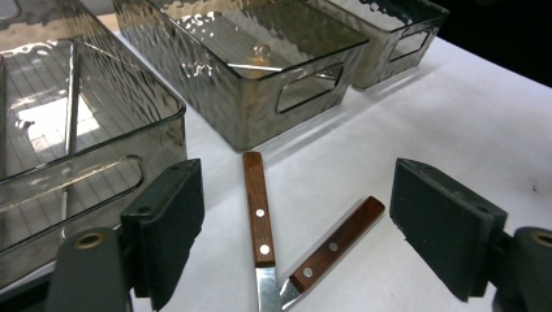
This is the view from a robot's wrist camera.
Input: What width must the gripper clear to close on the knife handle near (311, 271)? Give it in inches. Tell me briefly.
Output: About 0.5 inches, judging by the image.
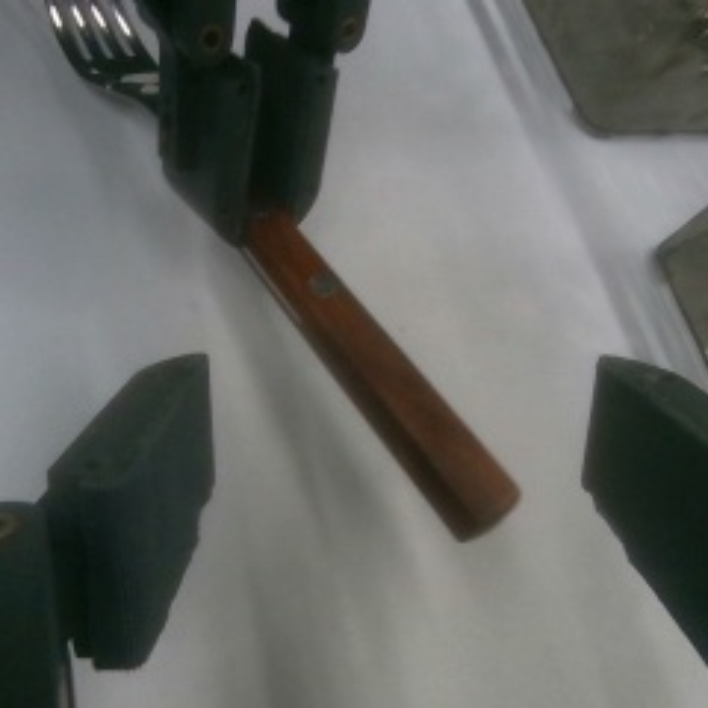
Input: What width must the gripper clear to close on the smooth brown wooden-looking handle near (470, 491)? Give it in inches. Tell me briefly.
Output: About 0.5 inches, judging by the image.
